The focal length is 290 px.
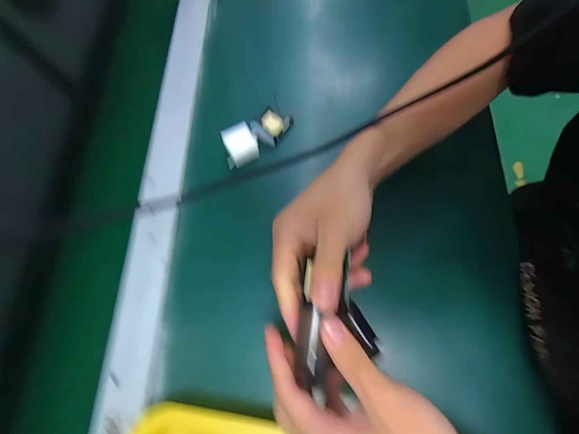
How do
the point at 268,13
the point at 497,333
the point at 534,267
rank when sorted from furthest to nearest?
the point at 268,13, the point at 497,333, the point at 534,267

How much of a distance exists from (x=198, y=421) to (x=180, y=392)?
44 millimetres

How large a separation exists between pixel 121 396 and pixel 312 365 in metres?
0.24

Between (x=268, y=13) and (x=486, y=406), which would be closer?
(x=486, y=406)

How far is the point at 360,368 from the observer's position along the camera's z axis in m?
0.18

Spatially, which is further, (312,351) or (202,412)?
(202,412)

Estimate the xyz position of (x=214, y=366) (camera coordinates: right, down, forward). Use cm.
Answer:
(-8.3, 16.5, 31.5)

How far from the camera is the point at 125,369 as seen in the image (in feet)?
1.01

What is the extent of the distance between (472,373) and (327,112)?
0.68 m

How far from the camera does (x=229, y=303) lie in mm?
353

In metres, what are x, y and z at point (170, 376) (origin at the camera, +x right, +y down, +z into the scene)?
(-0.123, 0.165, 0.296)

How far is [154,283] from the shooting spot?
343 mm

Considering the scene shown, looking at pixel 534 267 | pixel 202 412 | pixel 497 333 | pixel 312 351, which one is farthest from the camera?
pixel 497 333

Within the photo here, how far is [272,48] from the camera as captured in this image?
2.140 ft

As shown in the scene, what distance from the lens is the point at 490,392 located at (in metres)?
0.32

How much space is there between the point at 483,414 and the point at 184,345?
1.097 feet

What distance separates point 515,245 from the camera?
1.177 ft

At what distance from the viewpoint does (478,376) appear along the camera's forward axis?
13.15 inches

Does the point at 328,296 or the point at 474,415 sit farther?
the point at 474,415

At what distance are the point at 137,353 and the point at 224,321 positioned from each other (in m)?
0.10

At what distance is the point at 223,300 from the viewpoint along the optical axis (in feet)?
1.16

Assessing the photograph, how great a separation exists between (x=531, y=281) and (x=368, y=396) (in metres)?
0.24

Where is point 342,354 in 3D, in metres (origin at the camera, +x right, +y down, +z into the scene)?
(0.034, 0.088, 0.183)
